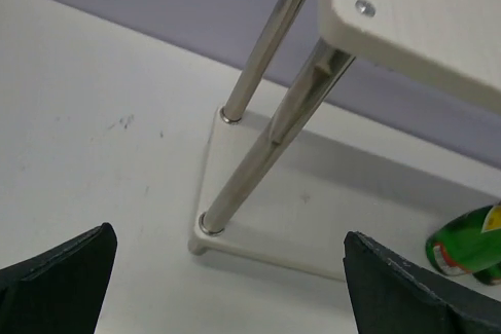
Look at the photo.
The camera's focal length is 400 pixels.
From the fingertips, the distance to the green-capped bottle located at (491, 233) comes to 0.412 m.
